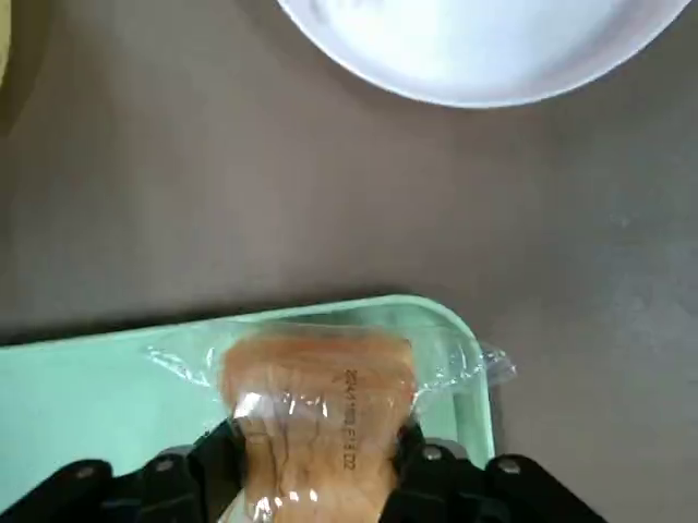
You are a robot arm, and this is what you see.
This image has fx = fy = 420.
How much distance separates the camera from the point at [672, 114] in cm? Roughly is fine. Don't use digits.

seventeen centimetres

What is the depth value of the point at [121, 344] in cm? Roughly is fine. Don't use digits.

nineteen centimetres

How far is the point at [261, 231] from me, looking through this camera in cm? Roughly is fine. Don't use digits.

eighteen centimetres

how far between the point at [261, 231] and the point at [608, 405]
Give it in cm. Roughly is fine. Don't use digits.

seventeen centimetres

